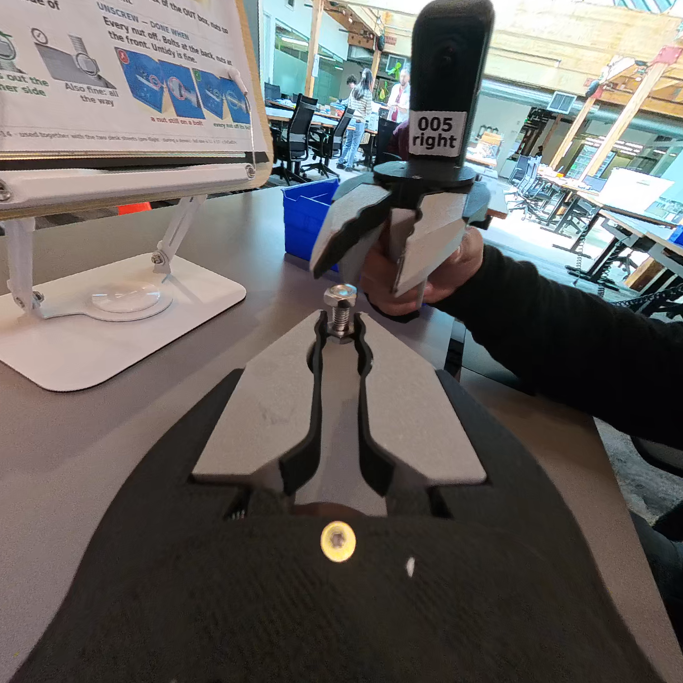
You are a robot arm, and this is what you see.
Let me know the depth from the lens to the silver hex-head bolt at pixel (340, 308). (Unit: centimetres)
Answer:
12.6
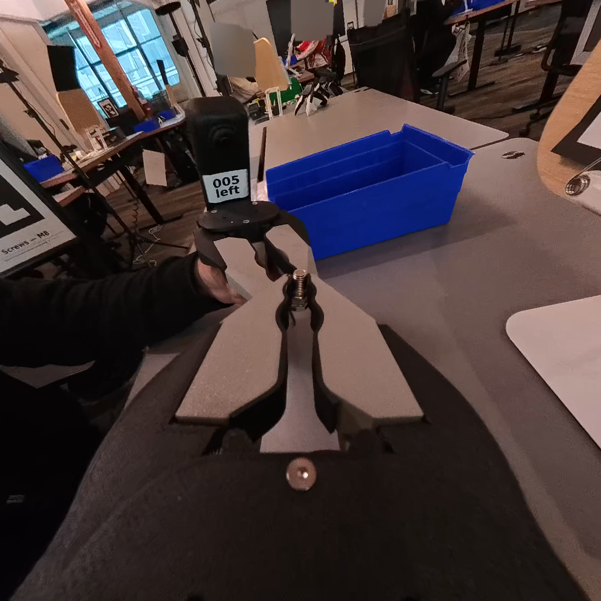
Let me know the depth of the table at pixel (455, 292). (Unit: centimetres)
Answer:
30.8
